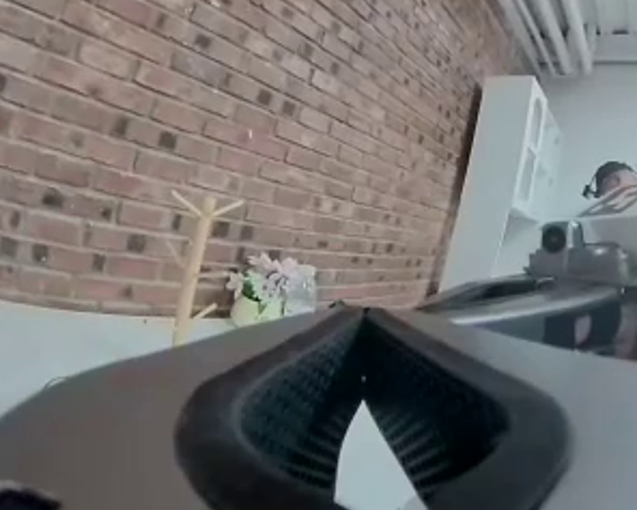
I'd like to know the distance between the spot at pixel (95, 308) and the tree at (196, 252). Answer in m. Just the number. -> 0.385
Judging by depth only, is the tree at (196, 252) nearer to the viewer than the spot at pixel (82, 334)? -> Yes
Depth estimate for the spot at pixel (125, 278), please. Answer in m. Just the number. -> 0.715
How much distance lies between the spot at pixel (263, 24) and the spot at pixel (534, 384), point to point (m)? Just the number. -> 0.885
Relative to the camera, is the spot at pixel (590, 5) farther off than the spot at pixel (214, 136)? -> Yes
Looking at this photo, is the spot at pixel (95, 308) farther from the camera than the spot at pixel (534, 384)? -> Yes
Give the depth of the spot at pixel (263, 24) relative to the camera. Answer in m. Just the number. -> 0.682
